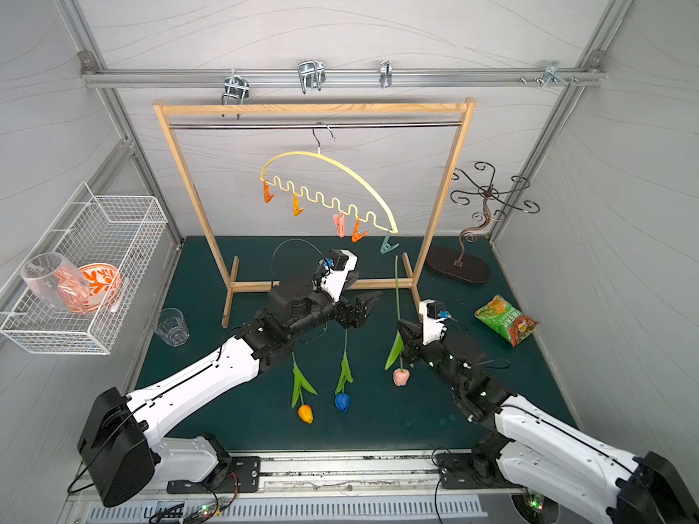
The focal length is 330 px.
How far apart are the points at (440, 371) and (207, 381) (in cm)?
45.9
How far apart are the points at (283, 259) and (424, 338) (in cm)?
61.4
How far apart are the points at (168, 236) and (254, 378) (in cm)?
88.4
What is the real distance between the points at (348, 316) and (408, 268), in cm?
57.6
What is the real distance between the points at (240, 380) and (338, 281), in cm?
23.4
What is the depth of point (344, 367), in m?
0.902
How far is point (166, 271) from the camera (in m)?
1.206
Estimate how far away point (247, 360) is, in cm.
51.3
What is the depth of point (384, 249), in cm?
76.5
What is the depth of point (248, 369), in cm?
51.2
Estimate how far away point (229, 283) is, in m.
1.047
